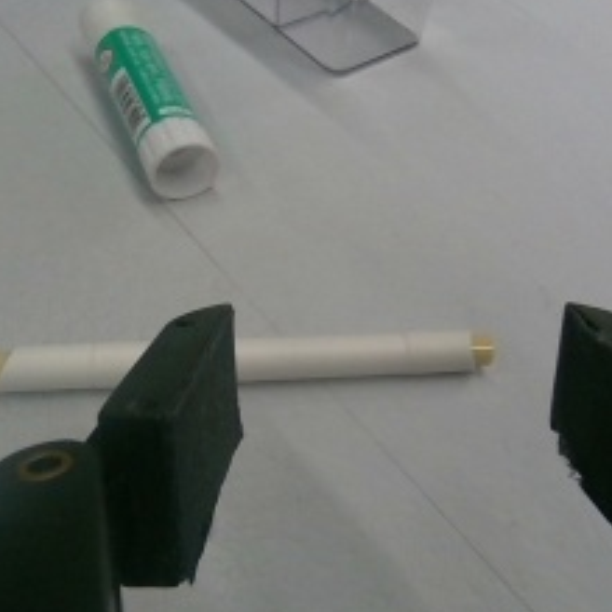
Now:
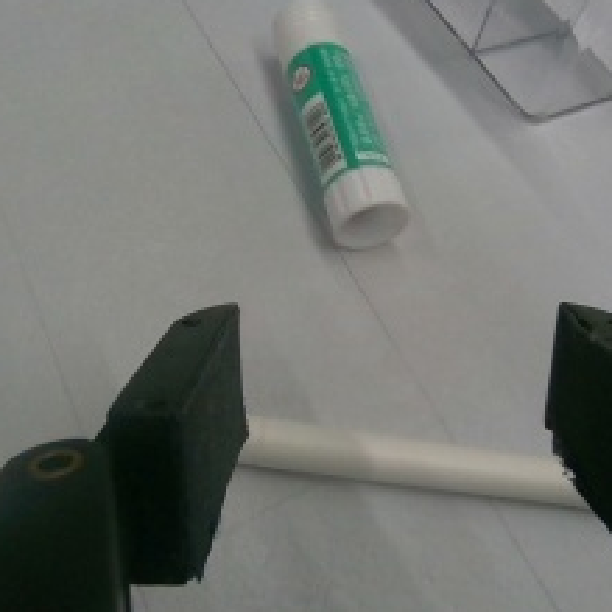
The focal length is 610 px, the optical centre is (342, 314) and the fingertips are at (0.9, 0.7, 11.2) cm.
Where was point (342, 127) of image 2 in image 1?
[144, 91]
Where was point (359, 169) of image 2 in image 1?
[161, 121]
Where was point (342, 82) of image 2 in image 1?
[141, 56]
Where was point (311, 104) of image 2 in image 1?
[116, 79]
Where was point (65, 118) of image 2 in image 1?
out of view
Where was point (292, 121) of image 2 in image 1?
[107, 102]
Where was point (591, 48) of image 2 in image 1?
[381, 9]
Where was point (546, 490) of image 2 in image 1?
[376, 364]
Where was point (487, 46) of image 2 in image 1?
[290, 20]
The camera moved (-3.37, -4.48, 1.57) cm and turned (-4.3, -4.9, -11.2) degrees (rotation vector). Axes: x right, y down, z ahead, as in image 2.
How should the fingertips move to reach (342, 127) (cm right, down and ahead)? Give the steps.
Match in image 1: (144, 91)
Lens distortion: small
Without the rotation = (144, 91) rotated by (4.3, 4.9, 11.2) degrees = (246, 13)
Disparity in y = 13 − 127 = -114 px
Pixels from centre = 13 − 314 = -301 px
Depth = (focal length × move down − pixels from centre × move ahead) / disparity = (610 × (-4.48) − (-301) × 1.57) / (-114) = (-2732.8 − (-472.57)) / (-114) = -2260.23 / (-114) = 19.8 cm
Right of the camera = (x − centre x) × depth / focal length = (342 − 342) × 19.8 / 610 = 0.0 cm
Down from the camera = (y − centre y) × depth / focal length = (127 − 314) × 19.8 / 610 = -6.1 cm
Offset = (right, down, depth) − fingertips = (0.0, -6.1, 19.8) − (0.9, 0.7, 11.2) = (-0.9, -6.8, 8.6) cm
If I closed now, would that point be between the fingertips? no
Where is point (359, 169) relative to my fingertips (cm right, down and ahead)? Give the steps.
Match in image 1: (161, 121)
Lens distortion: small
Without the rotation = (161, 121) rotated by (4.3, 4.9, 11.2) degrees = (257, 47)
Disparity in y = 47 − 169 = -122 px
Pixels from centre = 47 − 314 = -267 px
Depth = (focal length × move down − pixels from centre × move ahead) / disparity = (610 × (-4.48) − (-267) × 1.57) / (-122) = (-2732.8 − (-419.19)) / (-122) = -2313.61 / (-122) = 19.0 cm
Right of the camera = (x − centre x) × depth / focal length = (359 − 342) × 19.0 / 610 = 0.5 cm
Down from the camera = (y − centre y) × depth / focal length = (169 − 314) × 19.0 / 610 = -4.5 cm
Offset = (right, down, depth) − fingertips = (0.5, -4.5, 19.0) − (0.9, 0.7, 11.2) = (-0.4, -5.2, 7.8) cm
If I closed now, would that point be between the fingertips? no
